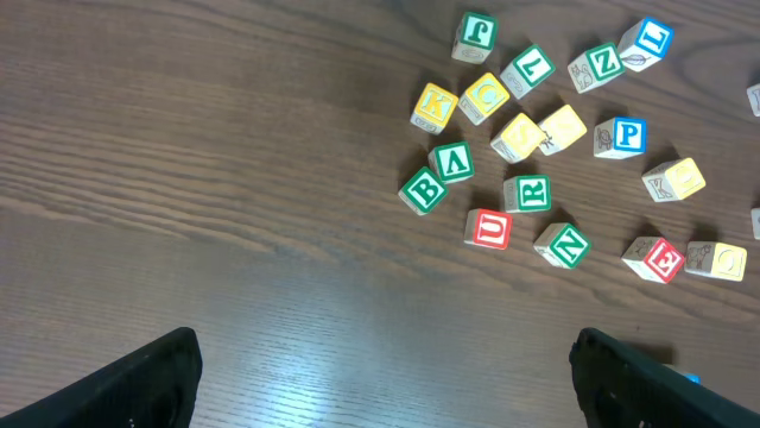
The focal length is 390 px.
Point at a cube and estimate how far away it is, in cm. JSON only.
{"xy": [451, 161], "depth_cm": 32.9}
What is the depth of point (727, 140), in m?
0.379
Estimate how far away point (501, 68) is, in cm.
36.8
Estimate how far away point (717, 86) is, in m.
0.382
